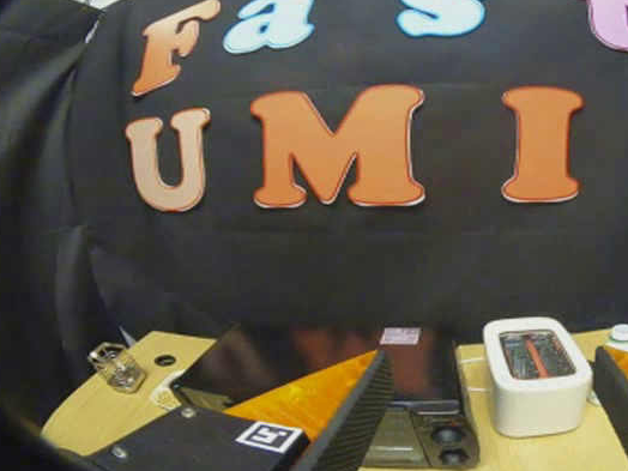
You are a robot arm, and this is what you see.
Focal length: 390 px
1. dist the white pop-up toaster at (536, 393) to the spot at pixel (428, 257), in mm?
443
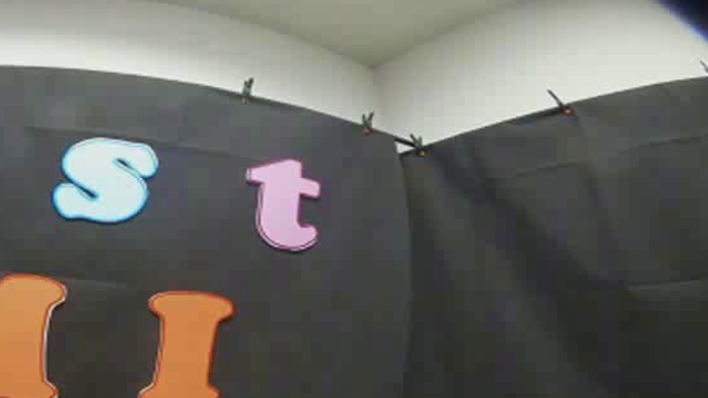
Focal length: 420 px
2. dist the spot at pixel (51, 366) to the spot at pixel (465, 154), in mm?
1148
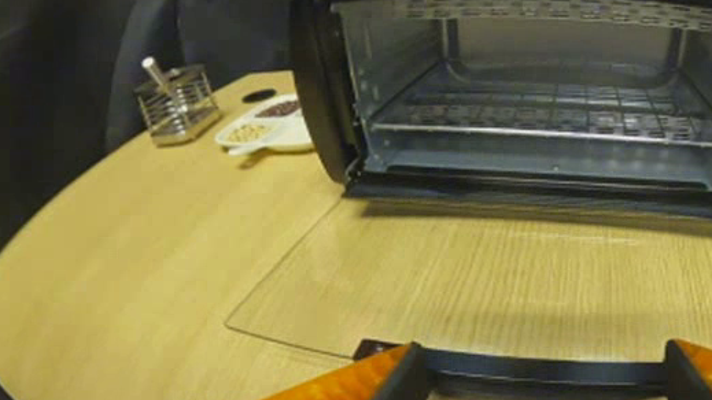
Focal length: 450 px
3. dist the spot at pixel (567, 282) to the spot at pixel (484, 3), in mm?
200
